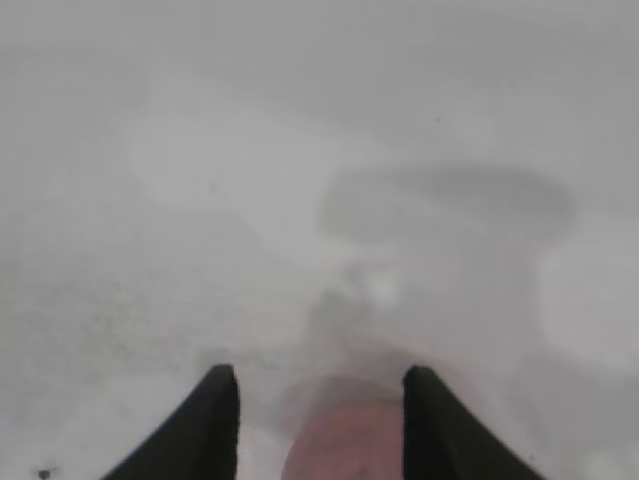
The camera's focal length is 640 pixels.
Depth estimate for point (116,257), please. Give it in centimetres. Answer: 27.3 cm
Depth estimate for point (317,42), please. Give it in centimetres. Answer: 26.2 cm
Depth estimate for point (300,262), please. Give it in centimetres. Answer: 25.6 cm
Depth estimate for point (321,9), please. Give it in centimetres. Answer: 26.2 cm
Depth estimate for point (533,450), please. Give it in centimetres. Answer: 23.3 cm
